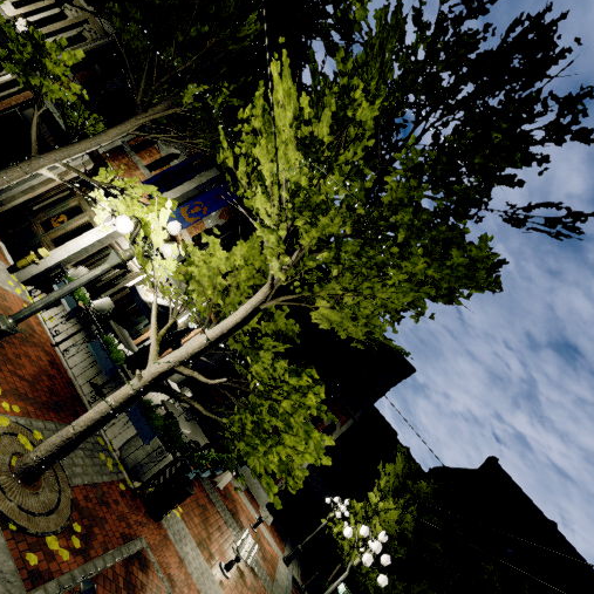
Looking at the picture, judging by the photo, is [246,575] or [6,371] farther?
[246,575]

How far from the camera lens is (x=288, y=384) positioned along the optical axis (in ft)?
15.3

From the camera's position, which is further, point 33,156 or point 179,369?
point 33,156

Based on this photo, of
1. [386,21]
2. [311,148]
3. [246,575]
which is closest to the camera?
[311,148]

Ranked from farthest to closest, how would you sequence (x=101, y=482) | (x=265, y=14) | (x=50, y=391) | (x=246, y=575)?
(x=246, y=575) → (x=50, y=391) → (x=101, y=482) → (x=265, y=14)

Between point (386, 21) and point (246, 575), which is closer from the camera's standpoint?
point (386, 21)

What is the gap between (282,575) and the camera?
605 inches

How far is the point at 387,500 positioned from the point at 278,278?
1592cm

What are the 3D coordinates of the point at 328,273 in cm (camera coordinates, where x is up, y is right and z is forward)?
(47, 61, 696)

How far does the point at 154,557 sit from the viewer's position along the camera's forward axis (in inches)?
290

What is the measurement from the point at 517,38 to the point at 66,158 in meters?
8.63

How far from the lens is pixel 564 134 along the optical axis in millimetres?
4776

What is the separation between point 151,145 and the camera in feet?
40.4

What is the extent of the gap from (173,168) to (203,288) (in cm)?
572

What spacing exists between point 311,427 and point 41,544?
3765 millimetres

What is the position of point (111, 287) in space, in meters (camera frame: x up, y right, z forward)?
(0.38, -6.14, 13.01)

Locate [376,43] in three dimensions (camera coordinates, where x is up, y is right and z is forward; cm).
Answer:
(386, 122, 540)

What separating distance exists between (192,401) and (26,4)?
17932 mm

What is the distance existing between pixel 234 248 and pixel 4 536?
468cm

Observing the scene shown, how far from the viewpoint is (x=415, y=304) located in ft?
18.5

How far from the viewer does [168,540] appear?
330 inches

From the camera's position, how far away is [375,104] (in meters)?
4.18

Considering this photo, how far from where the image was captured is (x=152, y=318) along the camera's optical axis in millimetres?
5951
